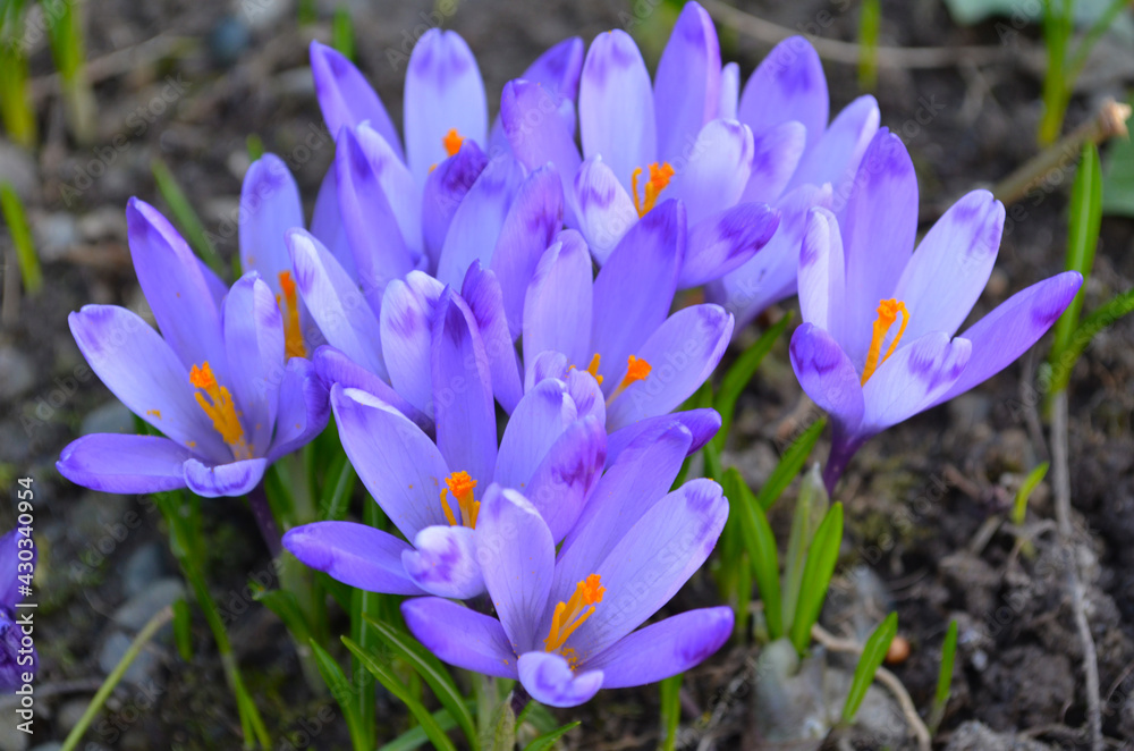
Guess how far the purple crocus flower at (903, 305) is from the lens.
about 8.7 inches
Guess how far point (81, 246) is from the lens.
about 12.6 inches
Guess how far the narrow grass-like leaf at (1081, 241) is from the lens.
about 10.2 inches
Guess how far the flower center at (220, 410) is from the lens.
about 8.7 inches
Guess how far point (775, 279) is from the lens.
about 9.0 inches
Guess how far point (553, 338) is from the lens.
about 8.5 inches
